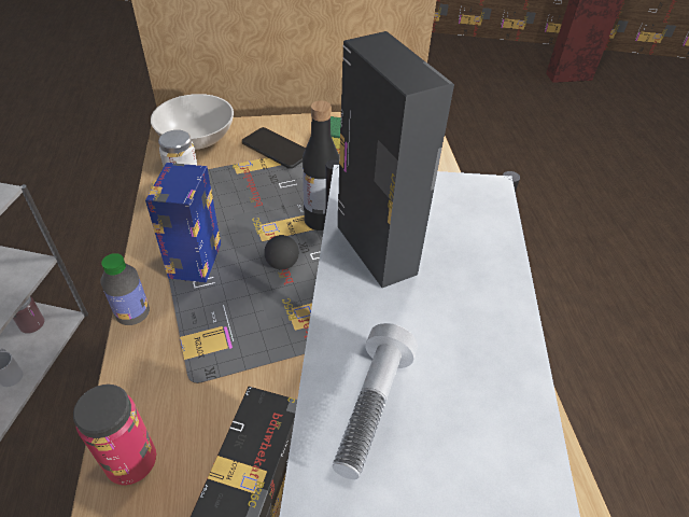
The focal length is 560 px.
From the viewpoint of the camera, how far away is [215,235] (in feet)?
3.020

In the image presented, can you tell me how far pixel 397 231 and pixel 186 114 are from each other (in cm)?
89.3

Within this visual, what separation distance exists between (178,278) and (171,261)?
41 millimetres

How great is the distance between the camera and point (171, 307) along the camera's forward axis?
0.860 metres

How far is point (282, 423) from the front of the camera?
63.4 centimetres

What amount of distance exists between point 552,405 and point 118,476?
1.634ft

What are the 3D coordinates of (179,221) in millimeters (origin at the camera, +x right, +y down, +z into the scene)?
(-241, -54, 801)

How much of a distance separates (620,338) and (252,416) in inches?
68.25

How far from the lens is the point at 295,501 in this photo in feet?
1.199

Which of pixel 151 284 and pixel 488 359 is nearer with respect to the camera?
pixel 488 359

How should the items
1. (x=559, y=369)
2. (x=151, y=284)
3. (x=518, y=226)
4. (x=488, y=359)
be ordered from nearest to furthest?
1. (x=488, y=359)
2. (x=518, y=226)
3. (x=151, y=284)
4. (x=559, y=369)

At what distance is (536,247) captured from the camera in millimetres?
2305

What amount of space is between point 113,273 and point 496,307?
1.749 ft

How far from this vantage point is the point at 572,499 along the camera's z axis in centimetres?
37.5

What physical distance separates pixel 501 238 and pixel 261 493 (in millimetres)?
357

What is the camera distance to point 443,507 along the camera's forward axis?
367mm

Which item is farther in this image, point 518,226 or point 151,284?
point 151,284

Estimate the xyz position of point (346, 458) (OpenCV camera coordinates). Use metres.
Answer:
(0.001, 0.129, 0.360)

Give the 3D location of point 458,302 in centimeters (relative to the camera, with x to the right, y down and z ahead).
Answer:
(9.7, 3.8, 48.8)

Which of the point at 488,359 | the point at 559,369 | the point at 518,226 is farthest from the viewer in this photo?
the point at 559,369

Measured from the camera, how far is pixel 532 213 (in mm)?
2446

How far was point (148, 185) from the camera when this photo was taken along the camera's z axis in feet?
3.489
